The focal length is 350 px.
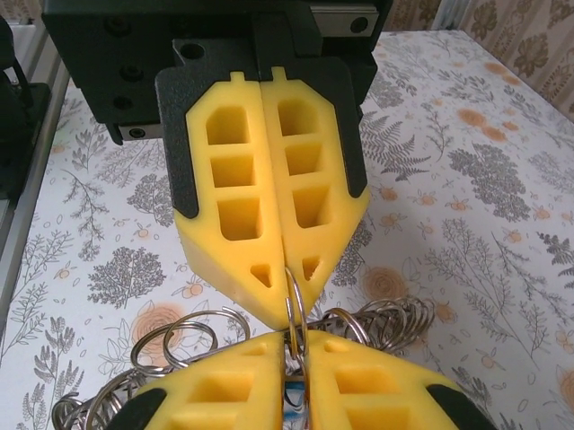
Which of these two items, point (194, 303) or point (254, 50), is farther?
point (194, 303)

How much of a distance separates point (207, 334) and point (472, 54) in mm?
662

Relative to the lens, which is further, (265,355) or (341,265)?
(341,265)

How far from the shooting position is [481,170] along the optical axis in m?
0.427

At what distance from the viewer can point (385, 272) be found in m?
0.325

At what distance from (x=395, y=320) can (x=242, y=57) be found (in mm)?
254

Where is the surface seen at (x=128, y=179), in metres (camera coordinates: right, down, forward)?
(-0.170, -0.038, 0.375)

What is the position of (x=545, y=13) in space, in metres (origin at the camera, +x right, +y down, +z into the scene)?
(0.425, -0.331, 0.567)

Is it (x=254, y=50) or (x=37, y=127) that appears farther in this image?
(x=37, y=127)

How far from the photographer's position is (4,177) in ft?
1.144

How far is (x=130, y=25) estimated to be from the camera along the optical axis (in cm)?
9.3

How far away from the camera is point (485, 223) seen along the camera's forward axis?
1.219 feet

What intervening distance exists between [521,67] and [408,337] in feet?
1.938

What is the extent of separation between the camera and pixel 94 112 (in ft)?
0.383

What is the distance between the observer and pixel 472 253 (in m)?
0.346

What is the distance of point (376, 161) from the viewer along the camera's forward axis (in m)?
0.423

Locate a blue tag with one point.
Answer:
(296, 404)

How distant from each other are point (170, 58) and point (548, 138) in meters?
0.553
